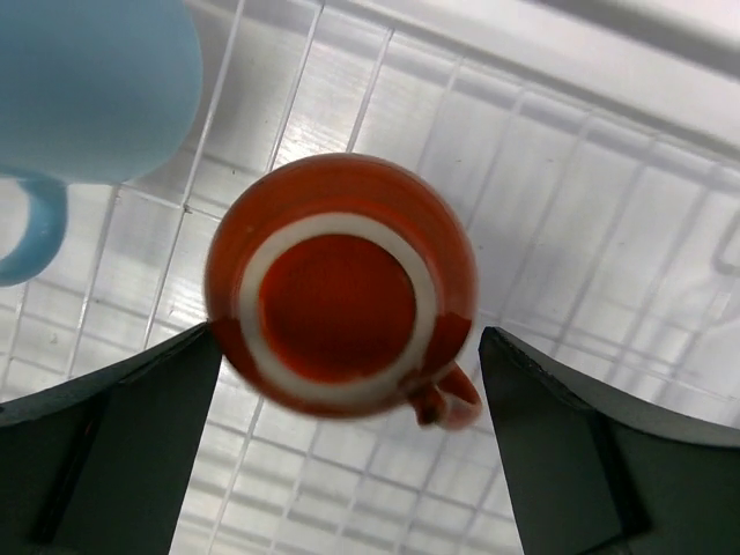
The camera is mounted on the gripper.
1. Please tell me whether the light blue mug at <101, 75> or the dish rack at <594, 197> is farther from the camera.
the dish rack
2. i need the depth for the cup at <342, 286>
0.121m
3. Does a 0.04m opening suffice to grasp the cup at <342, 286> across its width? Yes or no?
no
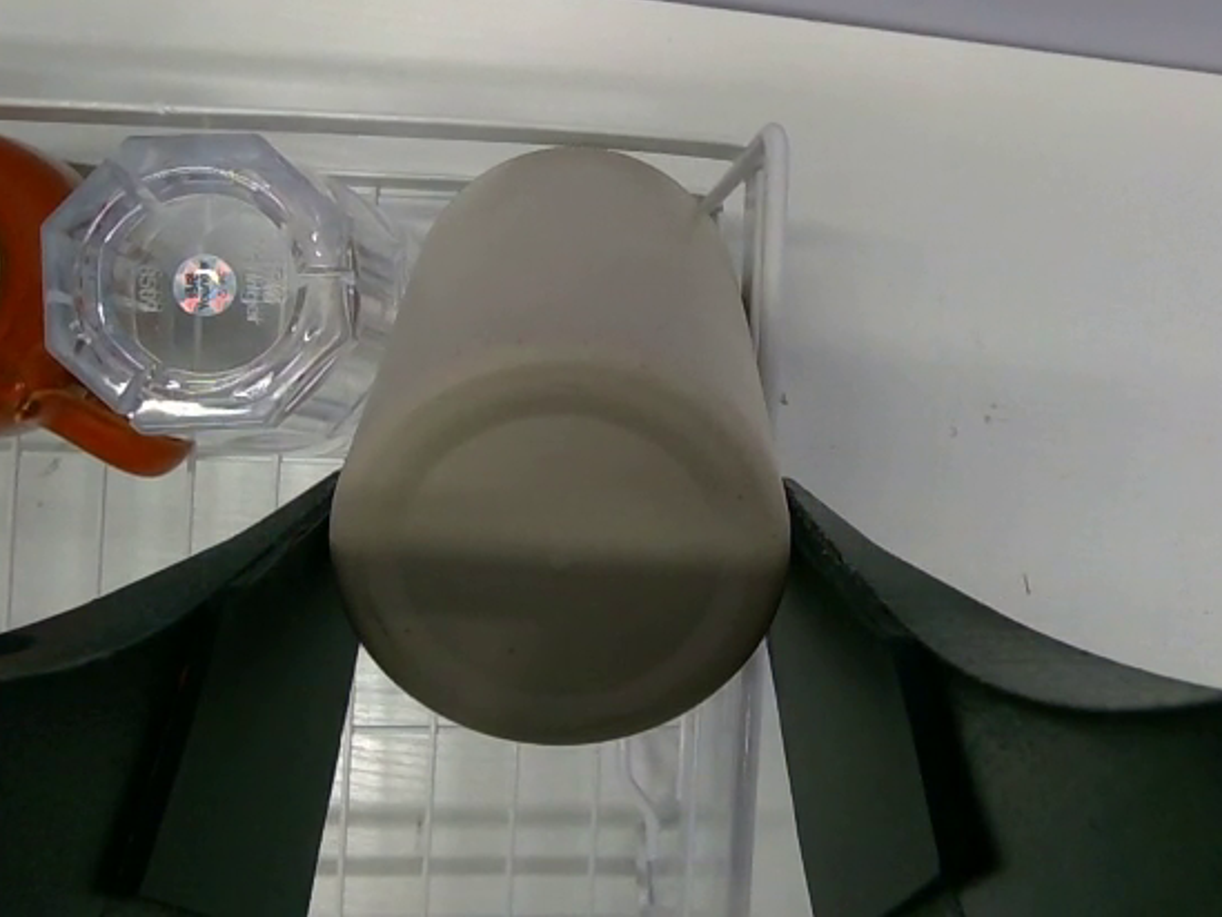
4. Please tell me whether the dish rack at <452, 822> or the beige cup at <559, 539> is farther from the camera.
the dish rack
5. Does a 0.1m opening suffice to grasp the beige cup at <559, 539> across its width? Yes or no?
yes
